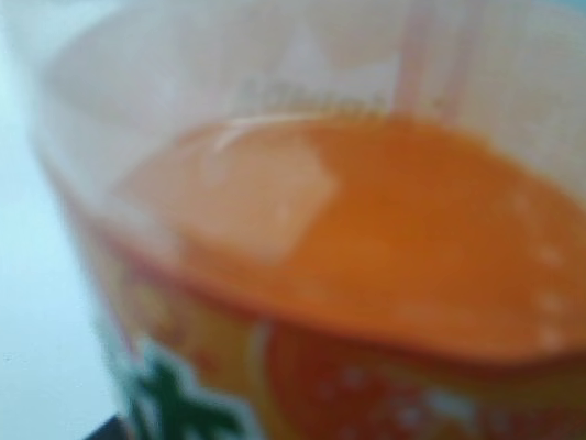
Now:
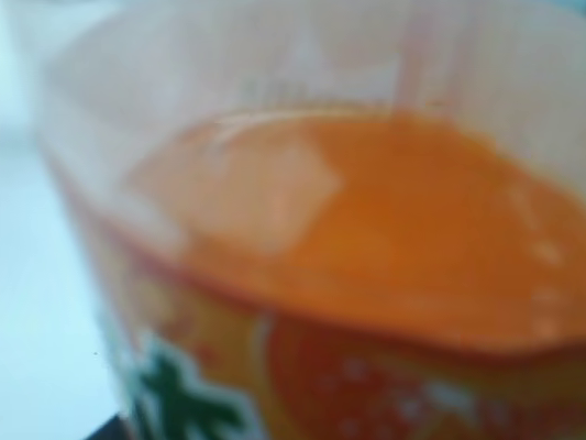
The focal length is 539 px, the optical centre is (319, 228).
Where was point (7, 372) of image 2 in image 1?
[31, 363]
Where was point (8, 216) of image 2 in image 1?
[33, 208]
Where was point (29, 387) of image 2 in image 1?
[52, 378]
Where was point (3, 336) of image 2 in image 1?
[28, 327]
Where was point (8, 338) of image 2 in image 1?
[32, 329]
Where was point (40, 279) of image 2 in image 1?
[64, 272]
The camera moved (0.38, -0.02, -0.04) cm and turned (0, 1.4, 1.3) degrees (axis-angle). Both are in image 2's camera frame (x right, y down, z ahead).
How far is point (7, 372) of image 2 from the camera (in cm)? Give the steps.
Match in image 1: (31, 363)
Lens distortion: small
With the camera's turn undone = (31, 363) rotated by (0, -1.4, -1.3) degrees = (17, 372)
Parallax in x = 17 − 7 = 10 px
Pixels from centre = 17 − 319 = -302 px
Depth = (focal length × move right − pixels from centre × move ahead) / parallax = (539 × 0.38 − (-302) × (-0.04)) / 10 = (204.82 − 12.08) / 10 = 192.74 / 10 = 19.3 cm
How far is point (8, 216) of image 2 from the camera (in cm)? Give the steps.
Match in image 1: (33, 208)
Lens distortion: small
With the camera's turn undone = (33, 208) rotated by (0, -1.4, -1.3) degrees = (16, 214)
Parallax in x = 16 − 8 = 8 px, too small to triangulate
Depth ≈ 26.5 cm
